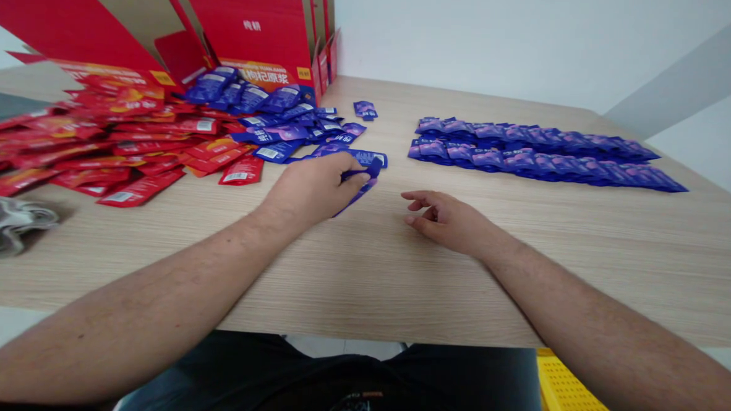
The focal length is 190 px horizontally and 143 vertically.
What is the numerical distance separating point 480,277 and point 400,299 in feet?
0.394

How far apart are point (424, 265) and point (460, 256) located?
6.0cm

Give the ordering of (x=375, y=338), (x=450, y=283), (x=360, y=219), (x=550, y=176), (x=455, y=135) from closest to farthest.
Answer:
(x=375, y=338) < (x=450, y=283) < (x=360, y=219) < (x=550, y=176) < (x=455, y=135)

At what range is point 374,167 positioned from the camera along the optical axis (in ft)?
0.806

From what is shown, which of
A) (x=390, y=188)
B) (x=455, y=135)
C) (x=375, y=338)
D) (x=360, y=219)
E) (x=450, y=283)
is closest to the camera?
(x=375, y=338)

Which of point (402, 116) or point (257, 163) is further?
point (402, 116)

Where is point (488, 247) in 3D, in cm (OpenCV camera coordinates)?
(14.0, 6.3, 21.8)

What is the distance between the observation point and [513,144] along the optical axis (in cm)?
47.4

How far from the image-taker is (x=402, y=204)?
0.338 meters

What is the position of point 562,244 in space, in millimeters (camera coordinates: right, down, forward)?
(322, 85, 311)

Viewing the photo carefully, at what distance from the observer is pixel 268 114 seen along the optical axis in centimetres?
43.4

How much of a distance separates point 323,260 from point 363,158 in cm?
27.3

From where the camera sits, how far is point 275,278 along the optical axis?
243 millimetres

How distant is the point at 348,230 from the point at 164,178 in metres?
0.329

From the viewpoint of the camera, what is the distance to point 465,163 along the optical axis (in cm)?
42.4

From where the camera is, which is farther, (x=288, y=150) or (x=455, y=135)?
(x=455, y=135)

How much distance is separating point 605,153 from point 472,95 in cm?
48.9

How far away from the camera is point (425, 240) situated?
297mm

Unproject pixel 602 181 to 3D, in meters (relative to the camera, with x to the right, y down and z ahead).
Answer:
(0.529, -0.070, 0.420)

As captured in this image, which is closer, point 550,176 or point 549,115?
point 550,176

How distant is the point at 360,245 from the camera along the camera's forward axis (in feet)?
0.933

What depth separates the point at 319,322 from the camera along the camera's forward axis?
217mm

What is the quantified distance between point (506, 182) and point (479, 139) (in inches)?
7.07
